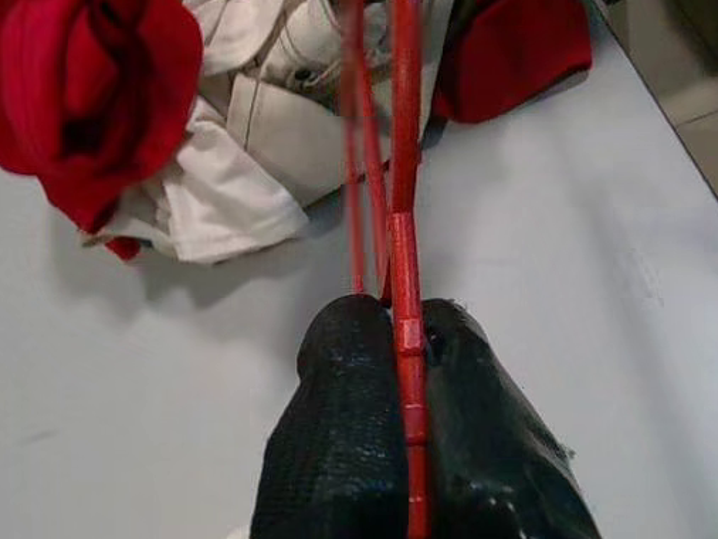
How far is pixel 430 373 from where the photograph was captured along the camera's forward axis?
7.2 cm

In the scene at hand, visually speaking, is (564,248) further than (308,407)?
Yes

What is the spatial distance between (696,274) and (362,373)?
0.791ft

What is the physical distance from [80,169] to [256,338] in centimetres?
13.6

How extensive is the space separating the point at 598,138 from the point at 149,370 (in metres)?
0.305

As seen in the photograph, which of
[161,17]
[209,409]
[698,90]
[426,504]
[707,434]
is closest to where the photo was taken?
[426,504]

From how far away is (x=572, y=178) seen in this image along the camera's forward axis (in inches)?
11.86

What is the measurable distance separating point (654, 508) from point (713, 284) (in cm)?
9.9

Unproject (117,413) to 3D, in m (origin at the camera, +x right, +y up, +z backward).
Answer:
(-0.159, -0.095, -0.374)

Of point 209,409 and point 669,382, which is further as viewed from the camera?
point 209,409

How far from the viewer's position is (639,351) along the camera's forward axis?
254 millimetres

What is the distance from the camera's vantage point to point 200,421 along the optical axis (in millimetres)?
342

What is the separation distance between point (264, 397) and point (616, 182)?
22.1cm

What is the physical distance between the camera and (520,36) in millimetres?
334

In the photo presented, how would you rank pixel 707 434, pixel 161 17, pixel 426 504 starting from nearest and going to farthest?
1. pixel 426 504
2. pixel 707 434
3. pixel 161 17

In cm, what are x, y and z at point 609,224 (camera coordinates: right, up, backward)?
(12.2, 2.2, -28.3)

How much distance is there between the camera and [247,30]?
0.300 m

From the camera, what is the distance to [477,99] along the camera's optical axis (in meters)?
0.339

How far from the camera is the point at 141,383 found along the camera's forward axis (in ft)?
1.227

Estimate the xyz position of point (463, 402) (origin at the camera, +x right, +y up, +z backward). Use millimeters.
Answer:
(12, -15, -65)

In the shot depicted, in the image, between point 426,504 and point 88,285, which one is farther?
point 88,285

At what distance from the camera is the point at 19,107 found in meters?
0.289

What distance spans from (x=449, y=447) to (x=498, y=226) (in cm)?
25.8
